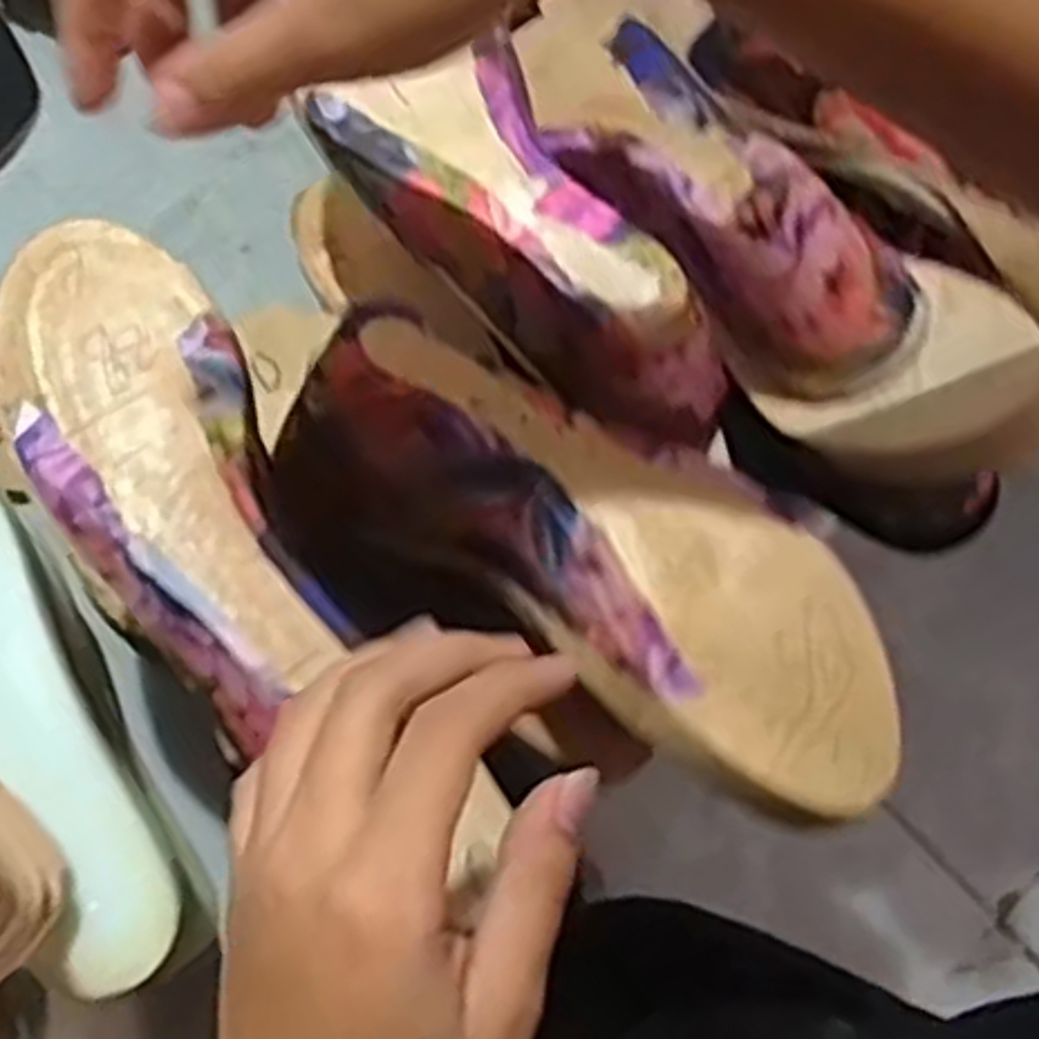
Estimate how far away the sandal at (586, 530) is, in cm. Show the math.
Opposite edges: (279, 436), (901, 744)
True size ≈ 22.7 cm
Size in the image = sqrt((901 - 279)^2 + (744 - 436)^2) = 694 px
Focal length ≈ 1280 px
Distance from the camera = focal length * true size / size in the image = 1280 * 22.7 / 694 = 41.9 cm
